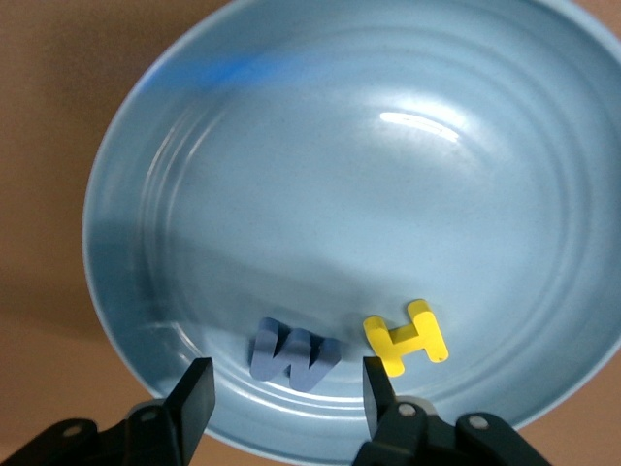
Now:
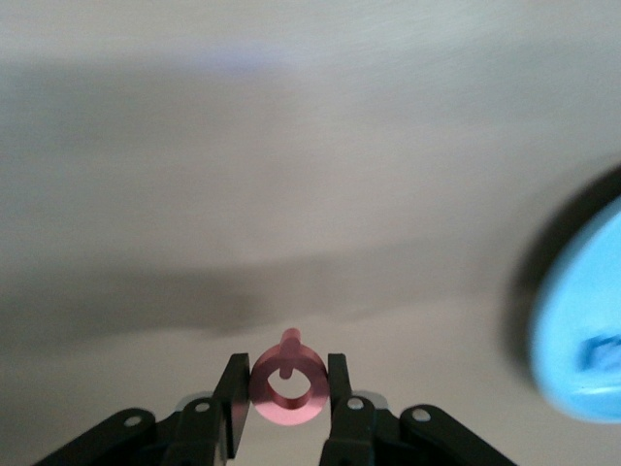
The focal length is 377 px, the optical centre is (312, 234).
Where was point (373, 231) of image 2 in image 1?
out of view
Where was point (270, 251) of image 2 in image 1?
out of view
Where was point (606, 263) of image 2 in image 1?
[276, 180]
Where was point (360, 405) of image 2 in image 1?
on the gripper
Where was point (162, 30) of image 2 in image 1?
out of view
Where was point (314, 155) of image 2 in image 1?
out of view
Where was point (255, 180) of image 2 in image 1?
out of view
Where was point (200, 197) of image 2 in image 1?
out of view
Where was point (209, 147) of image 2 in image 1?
out of view
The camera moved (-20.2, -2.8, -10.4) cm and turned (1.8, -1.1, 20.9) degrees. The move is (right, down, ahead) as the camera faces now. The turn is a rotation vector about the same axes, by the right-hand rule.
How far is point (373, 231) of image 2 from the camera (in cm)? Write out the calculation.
Same point in image 1: out of view, so can't triangulate
Estimated depth: about 20.8 cm
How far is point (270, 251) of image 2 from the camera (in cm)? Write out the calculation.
Same point in image 1: out of view, so can't triangulate
Estimated depth: about 20.3 cm
